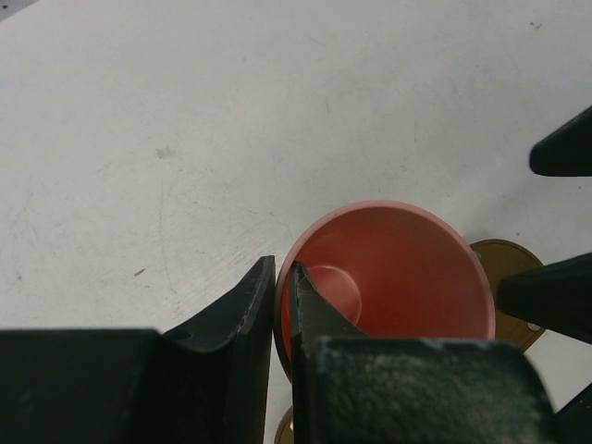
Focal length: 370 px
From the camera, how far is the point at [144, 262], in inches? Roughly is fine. The point at [144, 262] sits about 15 in away.
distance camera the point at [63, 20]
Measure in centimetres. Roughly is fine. Approximately 43 cm.
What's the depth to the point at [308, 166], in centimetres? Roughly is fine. It's 39 cm away.
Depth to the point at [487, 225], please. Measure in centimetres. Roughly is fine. Its depth is about 37 cm.
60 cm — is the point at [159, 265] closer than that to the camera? Yes
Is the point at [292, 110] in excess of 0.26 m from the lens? Yes
